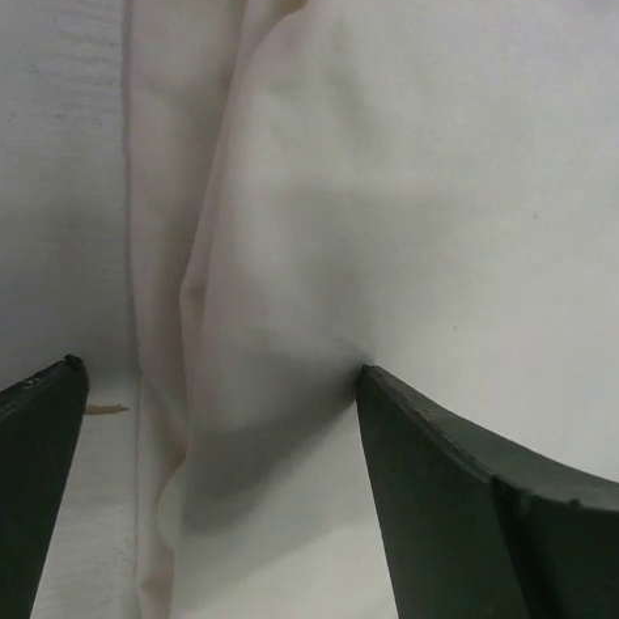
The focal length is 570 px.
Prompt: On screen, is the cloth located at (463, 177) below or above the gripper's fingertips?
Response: above

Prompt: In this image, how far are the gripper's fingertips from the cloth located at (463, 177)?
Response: 3 inches

